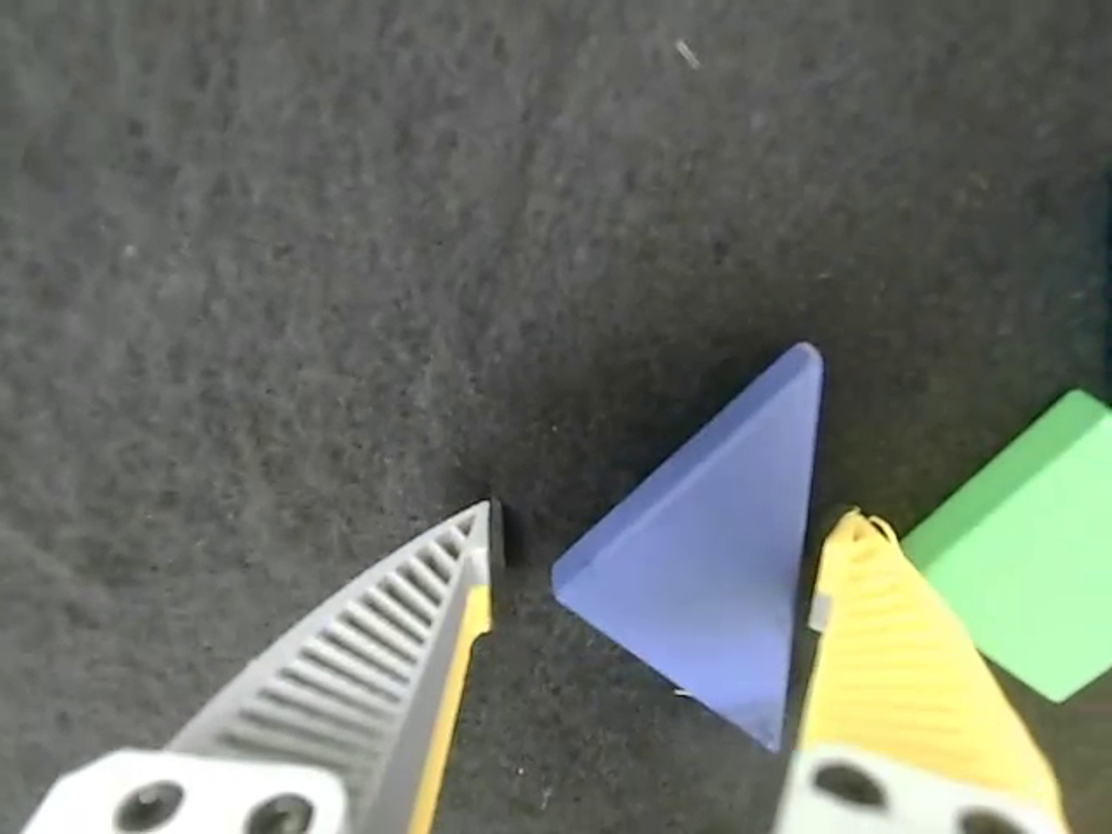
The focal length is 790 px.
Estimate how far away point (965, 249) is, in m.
0.092
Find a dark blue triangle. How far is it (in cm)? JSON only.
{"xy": [713, 582], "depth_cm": 10.7}
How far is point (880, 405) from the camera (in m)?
0.101
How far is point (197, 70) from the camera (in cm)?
8.4
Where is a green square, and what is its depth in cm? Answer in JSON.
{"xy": [1025, 556], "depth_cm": 10.0}
